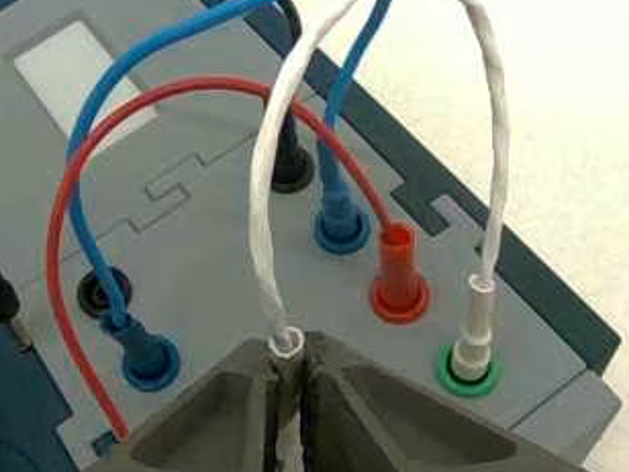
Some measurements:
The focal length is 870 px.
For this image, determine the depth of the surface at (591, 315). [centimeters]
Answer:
approximately 20 centimeters
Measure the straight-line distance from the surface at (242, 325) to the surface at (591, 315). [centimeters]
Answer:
approximately 8 centimeters
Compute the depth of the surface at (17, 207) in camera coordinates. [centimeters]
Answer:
approximately 23 centimeters
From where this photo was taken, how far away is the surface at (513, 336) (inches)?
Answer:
approximately 8 inches
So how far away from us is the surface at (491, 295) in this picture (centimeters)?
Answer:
approximately 17 centimeters
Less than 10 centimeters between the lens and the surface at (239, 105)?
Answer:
nope
